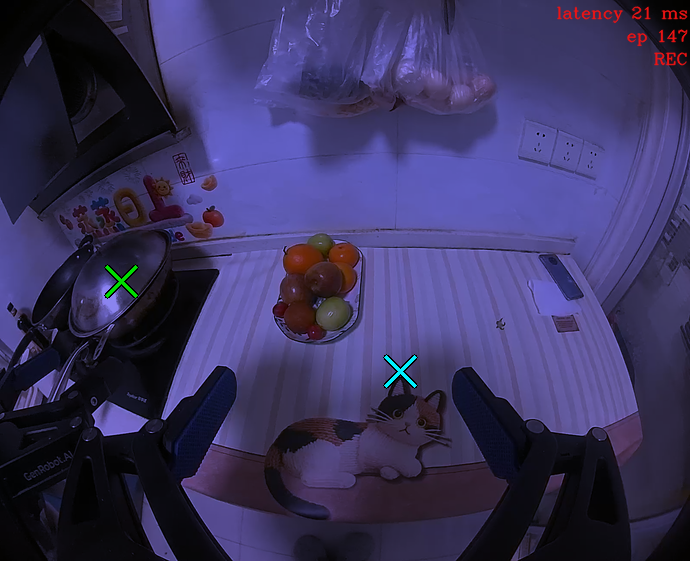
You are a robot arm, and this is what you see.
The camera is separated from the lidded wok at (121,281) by 38.3 centimeters.
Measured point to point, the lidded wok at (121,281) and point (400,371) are 54.7 centimeters apart.
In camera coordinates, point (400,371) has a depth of 42.1 centimeters.
